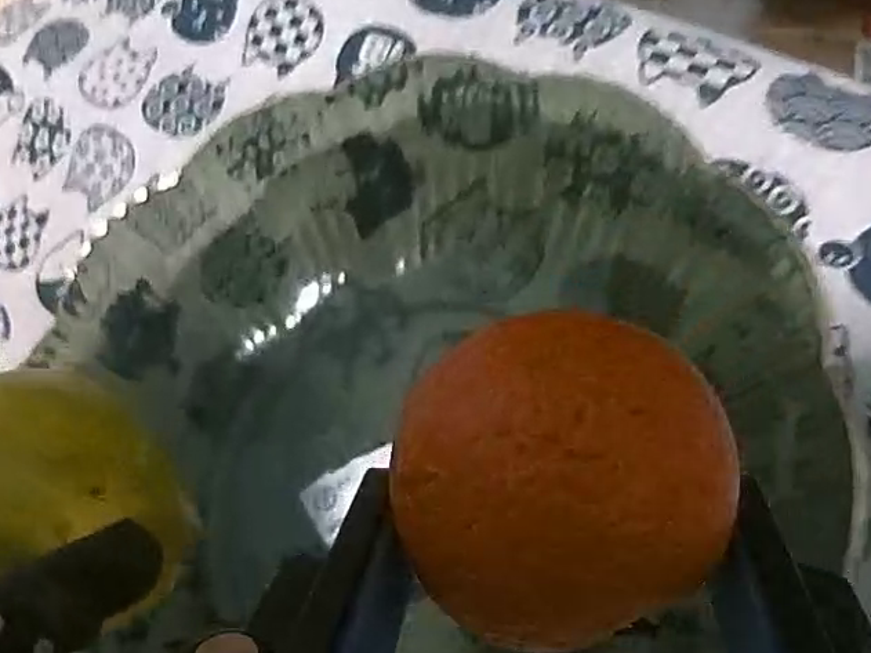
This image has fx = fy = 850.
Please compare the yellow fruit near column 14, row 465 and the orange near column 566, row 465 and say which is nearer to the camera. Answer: The orange.
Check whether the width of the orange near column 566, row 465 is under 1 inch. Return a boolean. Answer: False
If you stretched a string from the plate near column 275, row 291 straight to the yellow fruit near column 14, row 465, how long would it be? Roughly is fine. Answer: ~6 inches.
